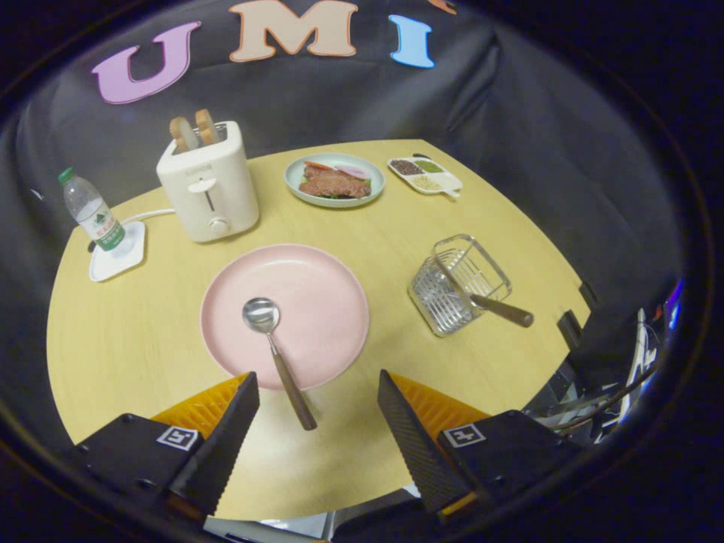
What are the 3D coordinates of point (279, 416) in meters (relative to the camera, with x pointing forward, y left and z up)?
(0.218, 0.086, -0.186)

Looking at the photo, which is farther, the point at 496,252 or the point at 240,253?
the point at 496,252

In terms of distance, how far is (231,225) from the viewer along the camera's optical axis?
1.042 ft

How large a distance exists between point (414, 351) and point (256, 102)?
703 millimetres

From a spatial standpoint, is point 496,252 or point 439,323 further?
point 496,252

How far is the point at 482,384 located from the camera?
0.921ft

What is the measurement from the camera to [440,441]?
0.07m

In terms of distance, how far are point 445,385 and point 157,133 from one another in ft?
2.71

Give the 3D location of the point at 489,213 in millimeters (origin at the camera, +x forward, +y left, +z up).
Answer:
(525, -310, 159)

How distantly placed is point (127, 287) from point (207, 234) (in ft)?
0.56

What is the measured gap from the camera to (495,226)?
496 mm

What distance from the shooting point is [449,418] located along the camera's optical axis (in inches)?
3.37

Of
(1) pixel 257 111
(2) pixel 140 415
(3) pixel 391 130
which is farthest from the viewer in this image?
(3) pixel 391 130

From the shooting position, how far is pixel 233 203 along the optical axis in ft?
0.95

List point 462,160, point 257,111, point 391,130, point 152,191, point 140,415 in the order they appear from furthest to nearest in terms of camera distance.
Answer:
point 462,160 > point 391,130 > point 257,111 > point 152,191 > point 140,415

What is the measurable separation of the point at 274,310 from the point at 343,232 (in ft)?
0.61

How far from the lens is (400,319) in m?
0.33

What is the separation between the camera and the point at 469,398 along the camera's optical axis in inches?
10.49

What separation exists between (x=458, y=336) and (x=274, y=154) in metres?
0.58

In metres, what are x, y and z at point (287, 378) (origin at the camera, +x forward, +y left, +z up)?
(0.216, 0.071, -0.122)

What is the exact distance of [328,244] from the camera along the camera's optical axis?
1.238ft

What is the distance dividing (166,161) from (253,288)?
230 mm

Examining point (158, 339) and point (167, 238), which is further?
point (167, 238)
